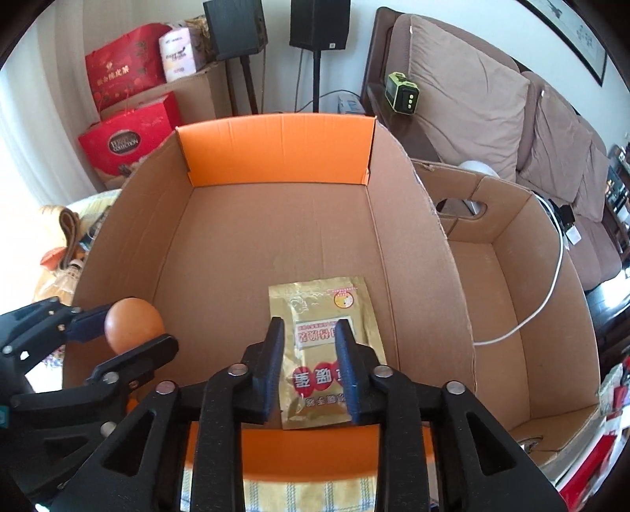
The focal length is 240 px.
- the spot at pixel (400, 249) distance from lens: 20.1 cm
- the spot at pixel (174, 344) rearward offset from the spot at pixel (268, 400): 4.8 cm
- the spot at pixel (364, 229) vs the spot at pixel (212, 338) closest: the spot at pixel (212, 338)
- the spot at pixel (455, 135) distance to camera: 57.4 cm
